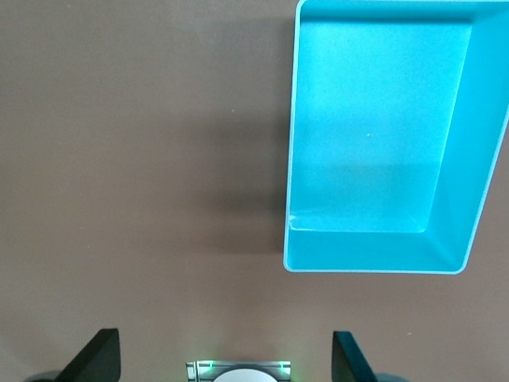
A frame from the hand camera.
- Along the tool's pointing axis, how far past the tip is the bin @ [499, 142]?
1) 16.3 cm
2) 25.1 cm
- 2
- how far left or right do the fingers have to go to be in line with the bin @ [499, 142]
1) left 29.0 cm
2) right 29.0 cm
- 2
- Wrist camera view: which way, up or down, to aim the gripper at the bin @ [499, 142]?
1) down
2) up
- 2
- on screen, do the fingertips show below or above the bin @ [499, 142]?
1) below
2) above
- 1
